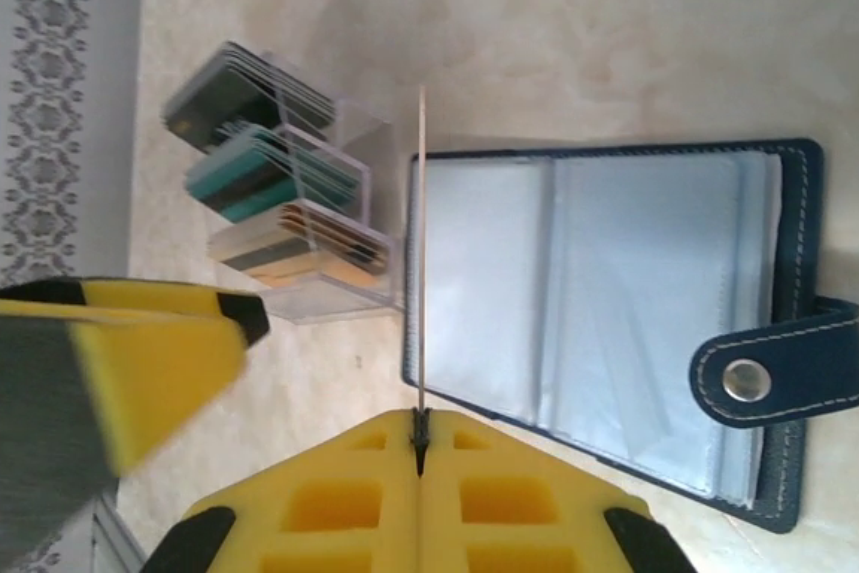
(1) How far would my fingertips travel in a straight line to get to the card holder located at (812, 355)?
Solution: 0.099 meters.
